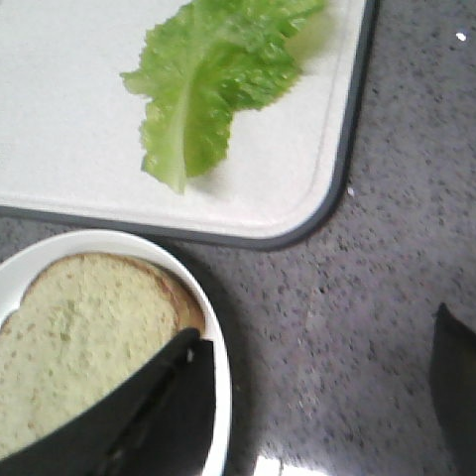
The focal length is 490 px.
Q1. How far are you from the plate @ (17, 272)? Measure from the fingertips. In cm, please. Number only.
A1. 23.3

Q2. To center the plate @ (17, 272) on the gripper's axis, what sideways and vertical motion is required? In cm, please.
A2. left: 16.9 / down: 5.1

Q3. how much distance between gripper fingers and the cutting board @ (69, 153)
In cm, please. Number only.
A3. 26.8

